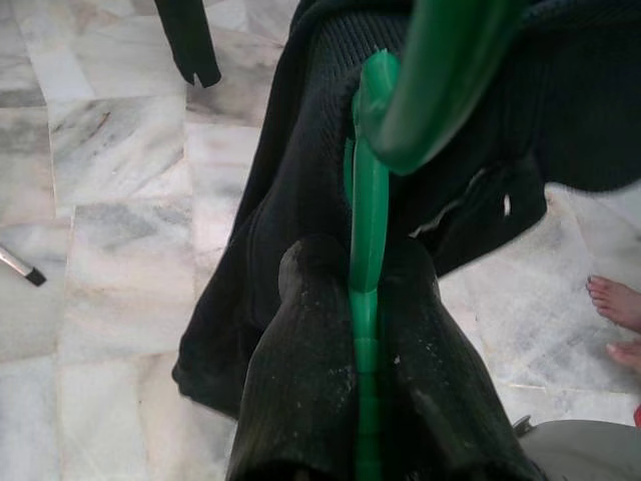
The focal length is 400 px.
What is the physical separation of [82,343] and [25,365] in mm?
107

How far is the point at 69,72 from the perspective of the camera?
41.68 inches

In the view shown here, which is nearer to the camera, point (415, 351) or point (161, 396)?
point (415, 351)

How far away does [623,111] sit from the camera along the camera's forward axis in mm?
105

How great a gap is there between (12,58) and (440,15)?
1400mm

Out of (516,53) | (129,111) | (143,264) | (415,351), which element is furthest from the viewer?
(129,111)

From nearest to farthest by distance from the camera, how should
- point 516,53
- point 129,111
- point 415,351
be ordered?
point 415,351
point 516,53
point 129,111

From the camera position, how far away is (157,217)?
90.3 centimetres

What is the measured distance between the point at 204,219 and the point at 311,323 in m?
0.891

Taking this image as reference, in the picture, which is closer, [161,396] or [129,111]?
[161,396]

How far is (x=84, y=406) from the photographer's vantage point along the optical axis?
0.749 meters

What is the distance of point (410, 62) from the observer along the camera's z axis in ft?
0.228

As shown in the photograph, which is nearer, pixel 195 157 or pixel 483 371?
pixel 483 371

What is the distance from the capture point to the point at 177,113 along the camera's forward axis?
1023 millimetres

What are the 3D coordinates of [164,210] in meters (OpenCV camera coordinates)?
(-0.366, -0.070, 0.911)

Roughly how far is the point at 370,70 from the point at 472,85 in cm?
2.4

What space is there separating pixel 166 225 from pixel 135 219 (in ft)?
0.238

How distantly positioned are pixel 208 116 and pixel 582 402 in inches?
42.06

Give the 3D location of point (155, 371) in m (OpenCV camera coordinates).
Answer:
(-0.332, 0.253, 0.781)

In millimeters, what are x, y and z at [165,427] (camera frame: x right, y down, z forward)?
(-299, 347, 746)

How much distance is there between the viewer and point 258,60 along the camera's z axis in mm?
1114

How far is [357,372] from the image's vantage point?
60mm

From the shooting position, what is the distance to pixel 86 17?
45.31 inches
